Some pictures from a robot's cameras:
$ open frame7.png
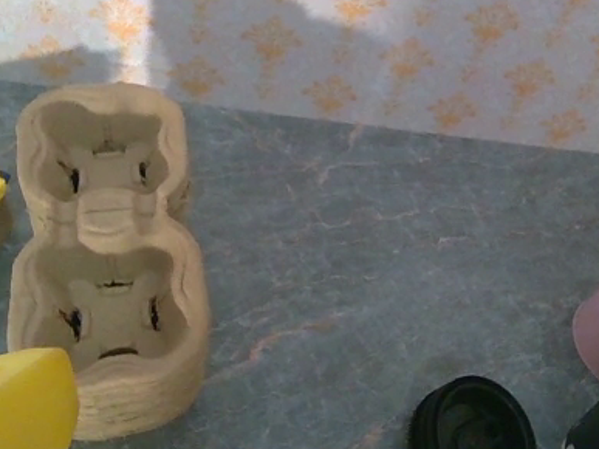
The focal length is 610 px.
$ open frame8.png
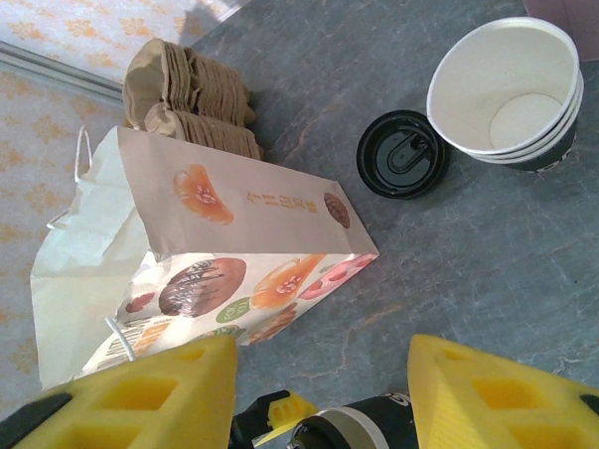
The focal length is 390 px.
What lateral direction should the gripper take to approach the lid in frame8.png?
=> right
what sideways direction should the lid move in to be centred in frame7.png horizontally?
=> left
